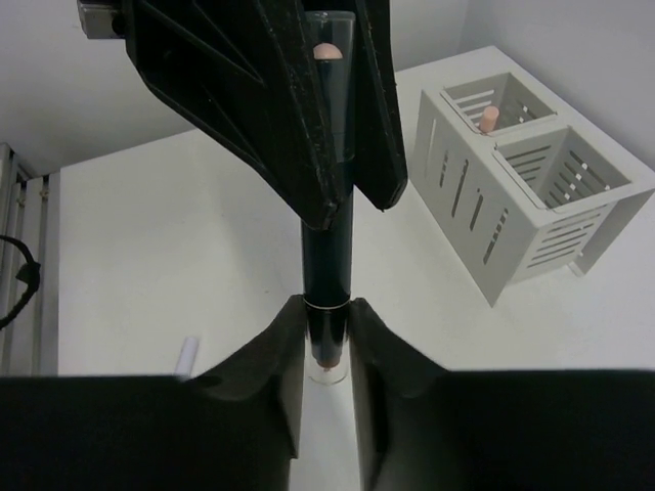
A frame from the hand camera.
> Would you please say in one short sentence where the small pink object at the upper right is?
The small pink object is in a compartment of the white slotted box.
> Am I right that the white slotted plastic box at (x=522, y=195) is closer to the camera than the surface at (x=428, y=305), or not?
Yes.
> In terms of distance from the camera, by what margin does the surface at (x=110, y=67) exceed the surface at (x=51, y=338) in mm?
177 mm.
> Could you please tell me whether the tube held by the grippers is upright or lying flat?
Upright
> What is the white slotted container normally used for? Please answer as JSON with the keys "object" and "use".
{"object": "white slotted container", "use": "holding or storing items"}
